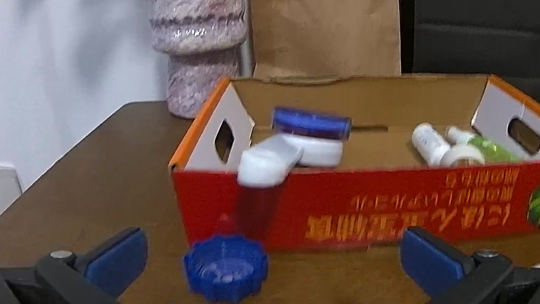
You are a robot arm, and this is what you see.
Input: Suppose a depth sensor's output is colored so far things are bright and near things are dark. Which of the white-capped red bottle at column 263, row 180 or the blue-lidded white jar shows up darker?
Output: the white-capped red bottle
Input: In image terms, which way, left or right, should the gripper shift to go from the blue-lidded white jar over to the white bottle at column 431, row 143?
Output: right
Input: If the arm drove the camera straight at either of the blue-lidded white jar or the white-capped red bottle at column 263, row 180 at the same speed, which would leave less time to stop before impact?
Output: the white-capped red bottle
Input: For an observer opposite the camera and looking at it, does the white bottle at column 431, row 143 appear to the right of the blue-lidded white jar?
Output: no
